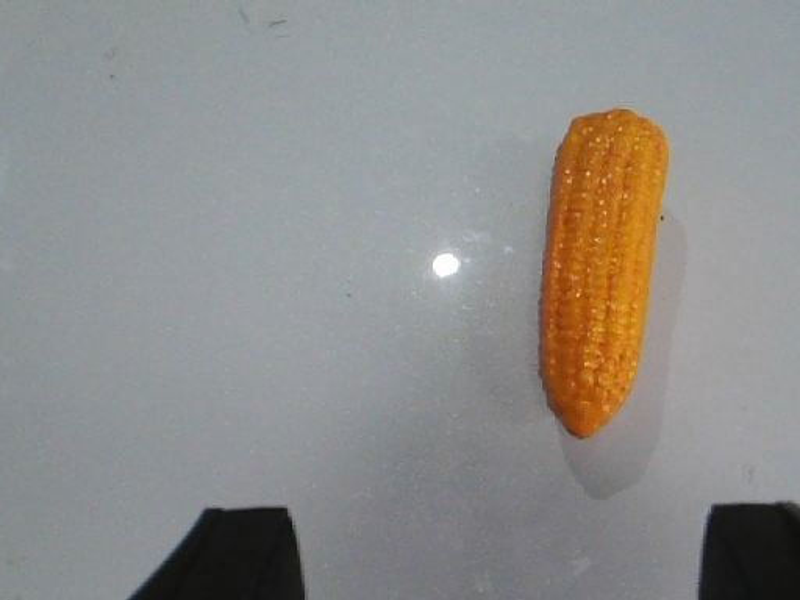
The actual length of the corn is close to 13.2 cm.
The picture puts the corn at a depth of 29.7 cm.
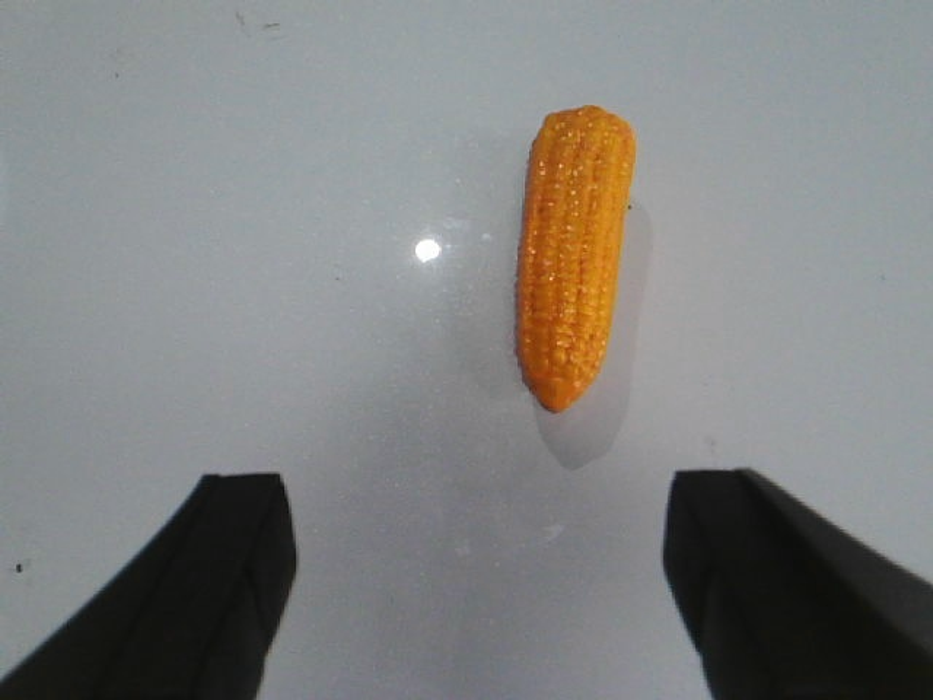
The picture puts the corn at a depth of 29.8 cm.
